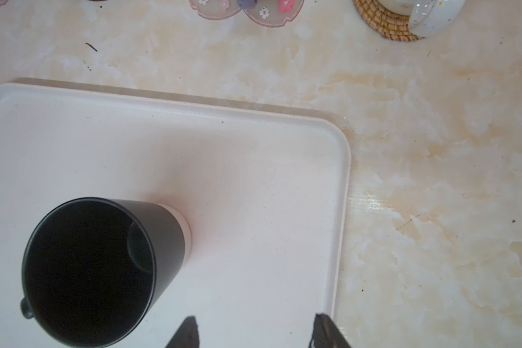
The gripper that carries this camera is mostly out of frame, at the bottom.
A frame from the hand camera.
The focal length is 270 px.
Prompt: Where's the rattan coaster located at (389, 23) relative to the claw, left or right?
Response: Right

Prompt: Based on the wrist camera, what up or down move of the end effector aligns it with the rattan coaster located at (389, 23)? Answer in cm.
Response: 9.8 cm up

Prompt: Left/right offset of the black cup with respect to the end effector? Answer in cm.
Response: 12.3 cm to the left

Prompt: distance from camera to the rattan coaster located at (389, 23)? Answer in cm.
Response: 25.5 cm

